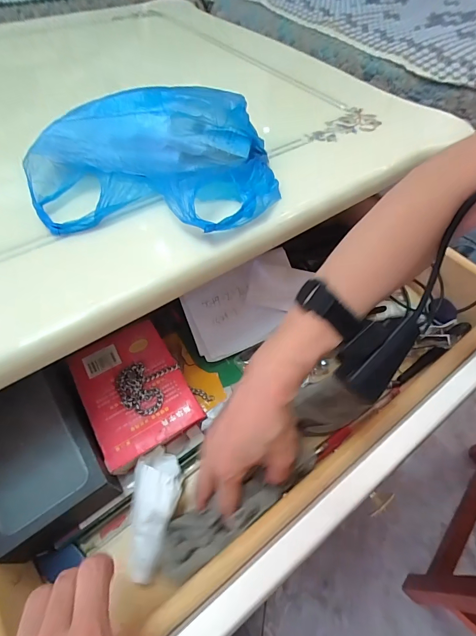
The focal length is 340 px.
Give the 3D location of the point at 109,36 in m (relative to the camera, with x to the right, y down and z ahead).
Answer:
(-0.298, -0.651, 0.779)

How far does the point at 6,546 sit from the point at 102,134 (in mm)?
354

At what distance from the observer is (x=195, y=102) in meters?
0.332

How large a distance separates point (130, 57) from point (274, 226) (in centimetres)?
81.7

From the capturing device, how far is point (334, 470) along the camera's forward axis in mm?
288

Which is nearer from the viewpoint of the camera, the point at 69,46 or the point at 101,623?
the point at 101,623

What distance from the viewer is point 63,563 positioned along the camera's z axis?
1.032 ft

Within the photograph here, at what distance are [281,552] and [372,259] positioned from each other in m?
0.197

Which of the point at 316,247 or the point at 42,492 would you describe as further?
the point at 316,247

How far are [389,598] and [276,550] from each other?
505 mm

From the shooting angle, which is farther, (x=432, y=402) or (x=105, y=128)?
(x=105, y=128)

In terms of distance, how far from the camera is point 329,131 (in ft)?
1.355

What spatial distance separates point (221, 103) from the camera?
33.4cm

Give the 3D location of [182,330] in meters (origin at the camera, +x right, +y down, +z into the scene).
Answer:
(-0.068, 0.016, 0.419)

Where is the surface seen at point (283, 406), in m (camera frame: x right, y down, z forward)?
(0.035, 0.067, 0.261)

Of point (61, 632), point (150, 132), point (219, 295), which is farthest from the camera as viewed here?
point (219, 295)

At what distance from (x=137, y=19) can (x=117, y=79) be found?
28.6cm

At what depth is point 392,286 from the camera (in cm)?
24.5

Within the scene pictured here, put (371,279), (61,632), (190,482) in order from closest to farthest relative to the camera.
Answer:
(61,632), (371,279), (190,482)

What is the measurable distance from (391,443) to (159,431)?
20.1 cm

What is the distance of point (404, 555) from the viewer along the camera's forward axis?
569 mm

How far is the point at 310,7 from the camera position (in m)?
0.997

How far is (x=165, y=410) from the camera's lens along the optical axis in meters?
0.337
